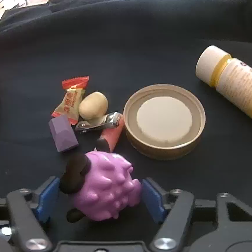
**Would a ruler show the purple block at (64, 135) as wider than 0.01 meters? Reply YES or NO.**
YES.

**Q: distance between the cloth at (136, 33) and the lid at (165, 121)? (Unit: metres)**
0.167 meters.

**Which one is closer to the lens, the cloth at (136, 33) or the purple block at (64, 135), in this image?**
The purple block.

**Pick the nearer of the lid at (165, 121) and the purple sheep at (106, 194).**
The purple sheep.

